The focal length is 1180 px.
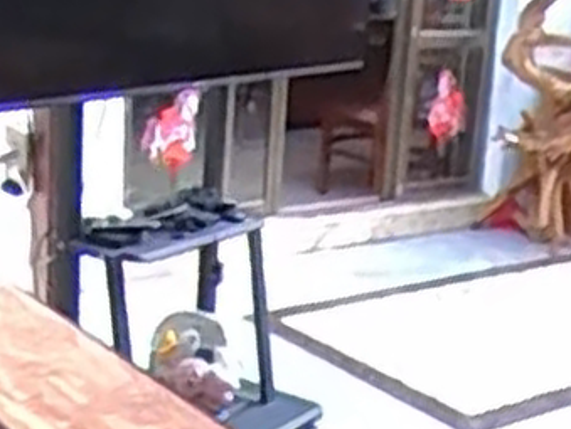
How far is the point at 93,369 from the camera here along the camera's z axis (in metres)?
1.611

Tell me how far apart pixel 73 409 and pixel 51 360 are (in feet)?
0.528

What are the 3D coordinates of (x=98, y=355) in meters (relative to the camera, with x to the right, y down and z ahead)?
(-0.261, 0.198, 1.650)

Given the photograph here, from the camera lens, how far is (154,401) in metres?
1.495

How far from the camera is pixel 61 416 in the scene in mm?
1479

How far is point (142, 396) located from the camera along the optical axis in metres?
1.500

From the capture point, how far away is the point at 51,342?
1.712 metres

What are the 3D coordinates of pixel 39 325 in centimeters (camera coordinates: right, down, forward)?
(-36.8, 16.7, 176.7)

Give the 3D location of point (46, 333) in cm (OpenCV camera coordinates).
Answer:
(-35.2, 17.6, 173.8)

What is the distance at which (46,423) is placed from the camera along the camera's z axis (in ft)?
4.687

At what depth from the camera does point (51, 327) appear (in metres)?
1.767

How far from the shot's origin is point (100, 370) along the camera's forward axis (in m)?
1.609

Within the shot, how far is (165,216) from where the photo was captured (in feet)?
9.009
